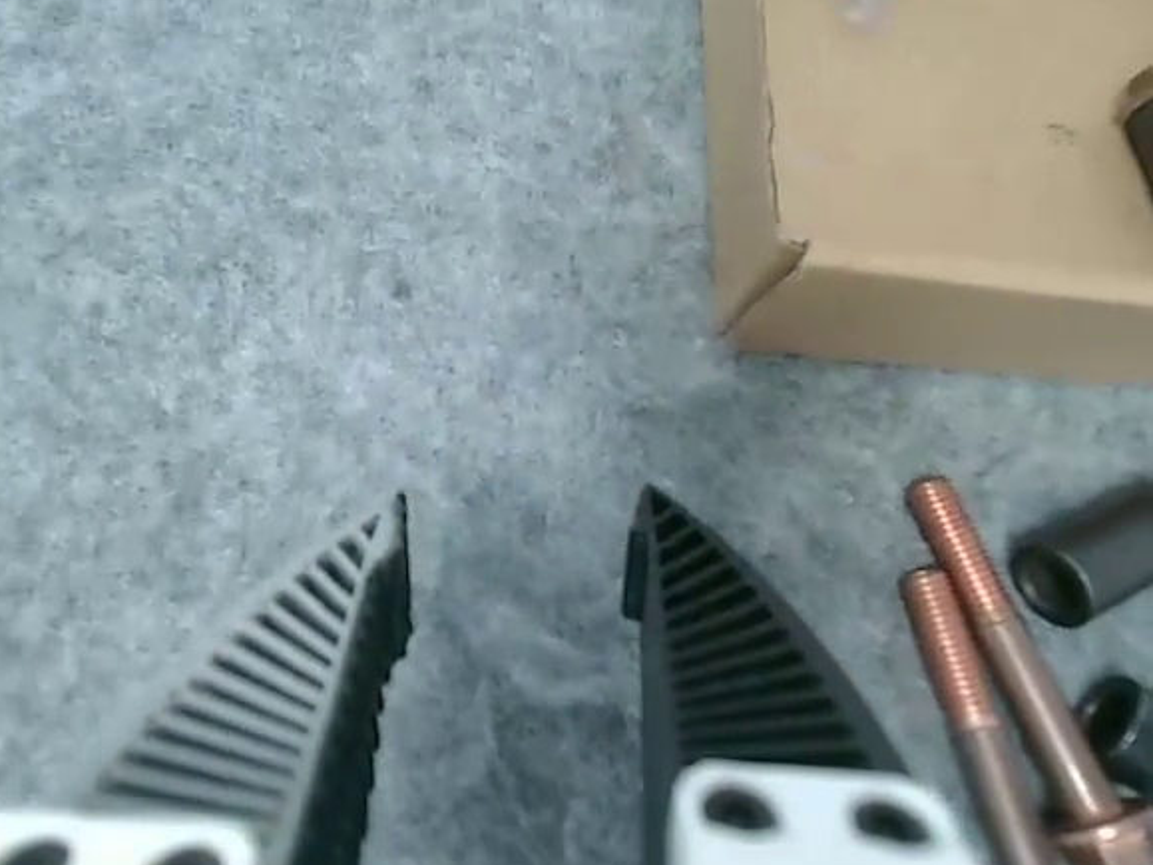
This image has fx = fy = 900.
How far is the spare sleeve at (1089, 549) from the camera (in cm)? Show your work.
True size ≈ 2.1 cm
Opposite edges: (1071, 510), (1116, 604)
Apparent size = √((1116 - 1071)² + (604 - 510)²) = 104 px
Distance from the camera = focal length · true size / apparent size = 900 · 2.1 / 104 = 18.2 cm
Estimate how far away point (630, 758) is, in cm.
15.8
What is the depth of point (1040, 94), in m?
0.23
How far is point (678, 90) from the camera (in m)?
0.21
